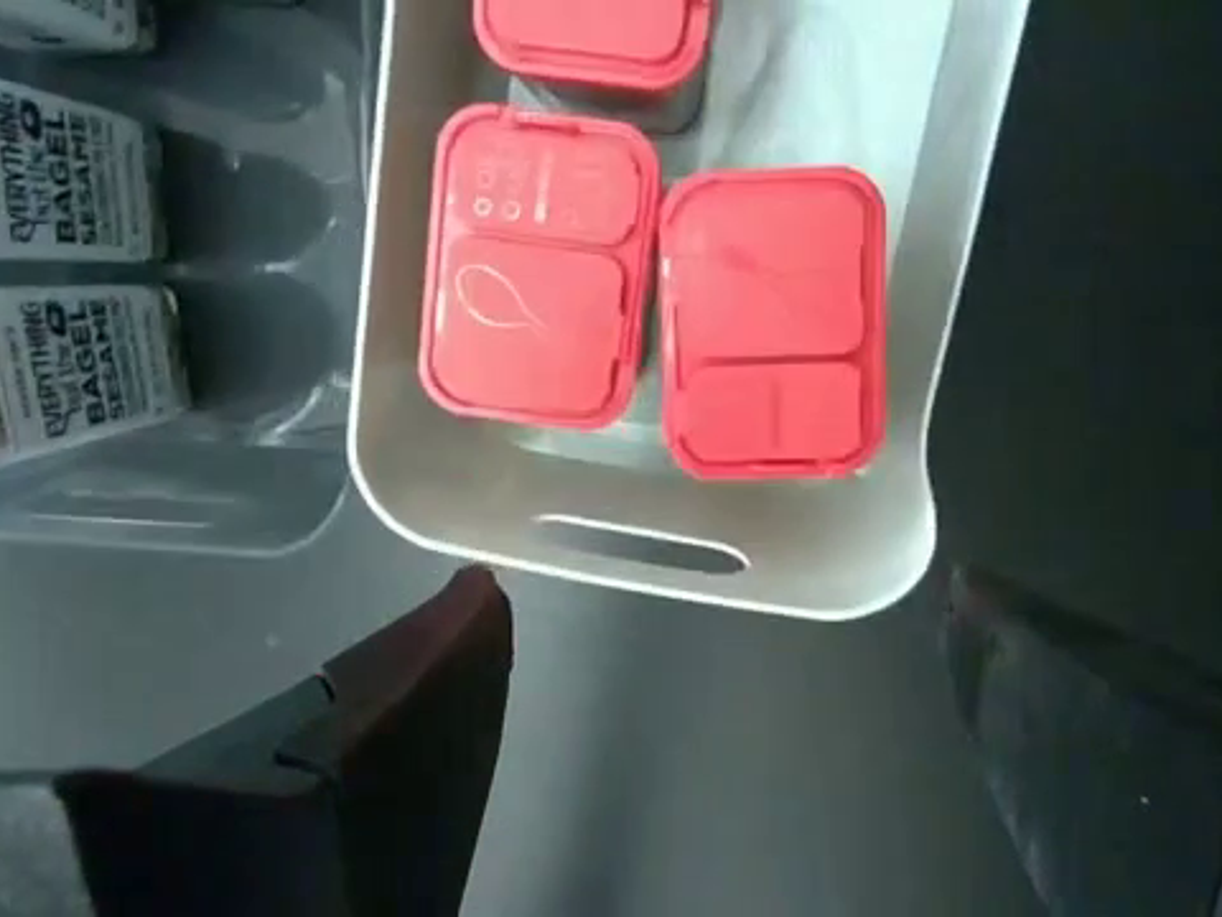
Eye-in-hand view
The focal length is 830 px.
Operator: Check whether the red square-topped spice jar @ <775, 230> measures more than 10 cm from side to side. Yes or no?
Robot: No
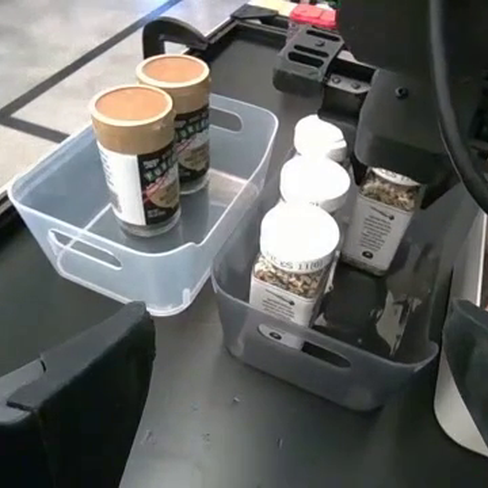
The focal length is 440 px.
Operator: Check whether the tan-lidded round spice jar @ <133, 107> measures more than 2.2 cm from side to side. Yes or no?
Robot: Yes
